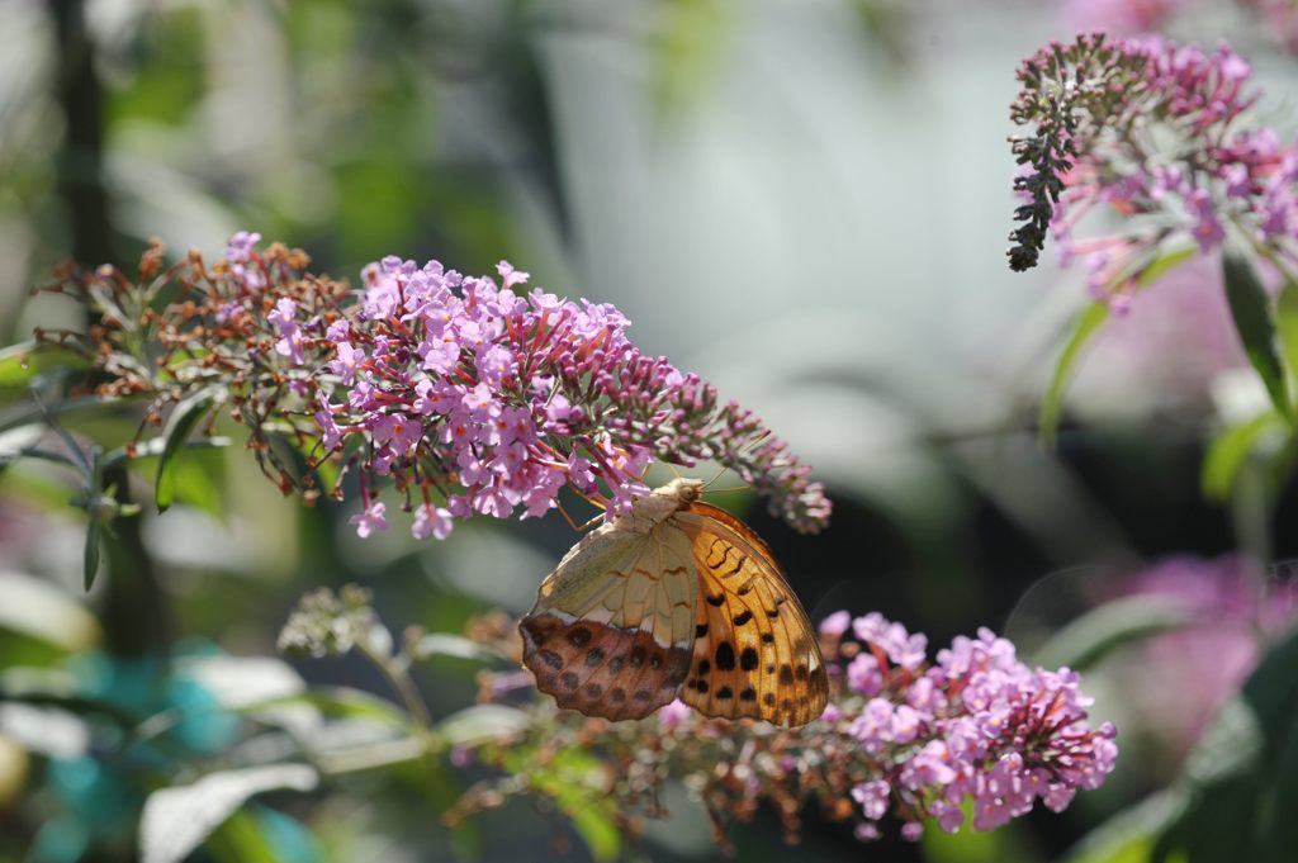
Which one is closer up, the green leaf at (1113, 630) or the butterfly?
The butterfly.
Guess how far the purple flower cluster at (421, 387) is from the lens.
323 mm.
Give the depth of the surface at (391, 451) relative to the camera.
329 mm.
Distance of the surface at (1122, 371) from the lens?
679 mm.
How far away from the viewer does the narrow green leaf at (1067, 369) sit?
411 mm.
Is it the case that the surface at (53, 13) lies farther from the camera than the surface at (629, 474)?
Yep.
